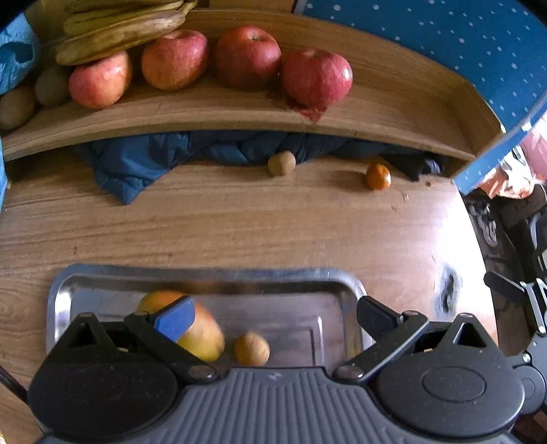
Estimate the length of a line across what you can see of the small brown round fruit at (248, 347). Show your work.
Real size: about 3.0 cm
Edge pixels: (232, 347), (270, 349)
Apparent size = sqrt((270 - 232)^2 + (349 - 347)^2) = 38 px
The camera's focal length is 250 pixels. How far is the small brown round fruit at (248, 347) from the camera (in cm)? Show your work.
Depth = focal length * real size / apparent size = 250 * 3.0 / 38 = 19.7 cm
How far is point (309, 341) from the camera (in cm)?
21.5
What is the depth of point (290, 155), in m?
0.26
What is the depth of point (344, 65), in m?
0.19
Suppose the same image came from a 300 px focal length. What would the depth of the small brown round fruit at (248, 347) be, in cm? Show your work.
Depth = focal length * real size / apparent size = 300 * 3.0 / 38 = 23.7 cm
